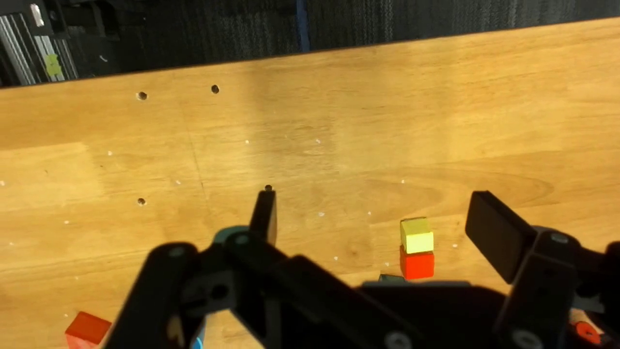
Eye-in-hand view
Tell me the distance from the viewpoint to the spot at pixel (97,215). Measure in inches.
17.8 inches
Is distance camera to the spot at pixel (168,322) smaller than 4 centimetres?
no
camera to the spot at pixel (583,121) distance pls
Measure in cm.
43.2 centimetres
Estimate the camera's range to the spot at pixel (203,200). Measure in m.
0.449 metres
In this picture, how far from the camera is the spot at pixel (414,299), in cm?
9.0 centimetres
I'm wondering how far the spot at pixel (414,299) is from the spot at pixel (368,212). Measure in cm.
38.0 centimetres
